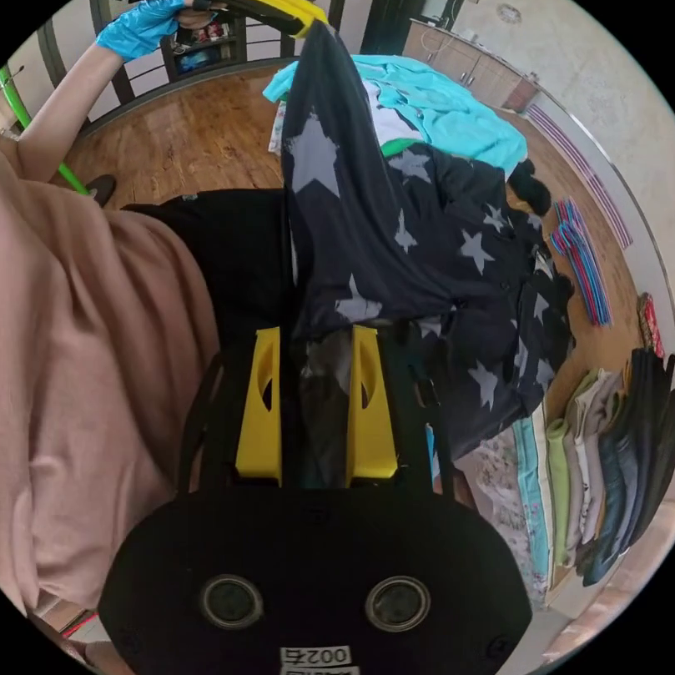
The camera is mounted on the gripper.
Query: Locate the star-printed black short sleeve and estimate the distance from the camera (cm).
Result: [414, 260], 33.4 centimeters
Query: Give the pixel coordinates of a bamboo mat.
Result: Not found.
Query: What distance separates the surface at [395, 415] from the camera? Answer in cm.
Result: 7.6 centimeters.
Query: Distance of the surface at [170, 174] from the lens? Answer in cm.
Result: 88.3 centimeters.
